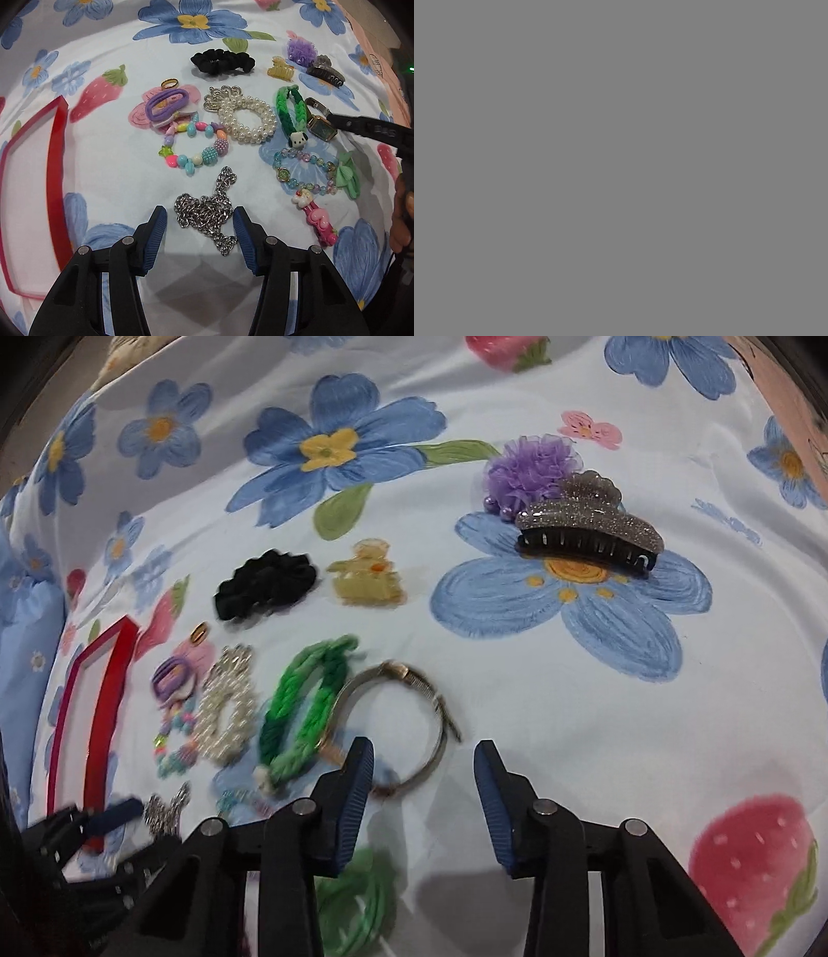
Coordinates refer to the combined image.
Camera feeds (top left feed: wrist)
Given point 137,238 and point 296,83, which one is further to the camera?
point 296,83

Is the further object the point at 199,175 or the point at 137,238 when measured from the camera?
the point at 199,175

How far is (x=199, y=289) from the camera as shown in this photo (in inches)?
3.54

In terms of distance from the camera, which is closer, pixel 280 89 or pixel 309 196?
pixel 309 196

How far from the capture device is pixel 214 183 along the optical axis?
0.423 ft

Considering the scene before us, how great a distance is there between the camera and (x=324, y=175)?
127 mm

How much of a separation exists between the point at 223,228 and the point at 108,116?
0.181 metres

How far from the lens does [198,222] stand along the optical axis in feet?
0.376

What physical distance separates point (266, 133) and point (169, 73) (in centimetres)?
15.3

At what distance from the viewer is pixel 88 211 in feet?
0.396

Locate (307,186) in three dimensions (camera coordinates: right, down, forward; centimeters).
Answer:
(9.9, 1.5, 12.1)

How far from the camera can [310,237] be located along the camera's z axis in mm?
100

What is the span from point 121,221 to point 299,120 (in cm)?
20.6

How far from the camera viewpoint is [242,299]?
0.084 m

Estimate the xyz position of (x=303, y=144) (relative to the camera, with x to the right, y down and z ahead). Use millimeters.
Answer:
(105, -26, 135)

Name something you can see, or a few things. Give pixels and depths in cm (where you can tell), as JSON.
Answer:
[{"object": "pearl bracelet", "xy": [247, 119]}, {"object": "silver chain", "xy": [207, 210]}, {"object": "purple hair tie", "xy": [167, 104]}, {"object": "black scrunchie", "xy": [222, 60], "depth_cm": 16.9}, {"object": "gold ring", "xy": [169, 82]}, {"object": "pink clip", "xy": [316, 219], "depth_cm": 9.9}]

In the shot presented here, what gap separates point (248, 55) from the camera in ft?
0.570

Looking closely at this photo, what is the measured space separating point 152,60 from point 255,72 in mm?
160
